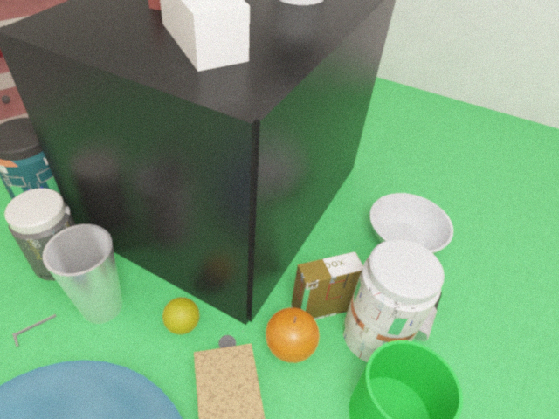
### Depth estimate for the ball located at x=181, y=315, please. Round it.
19 inches.

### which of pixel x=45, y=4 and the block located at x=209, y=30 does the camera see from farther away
Pixel x=45, y=4 is the farther one.

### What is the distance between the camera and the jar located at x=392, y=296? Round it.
Looks like 16 inches.

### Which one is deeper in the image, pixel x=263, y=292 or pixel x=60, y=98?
Pixel x=263, y=292, it's more distant.

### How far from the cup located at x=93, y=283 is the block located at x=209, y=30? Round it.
Roughly 11 inches.

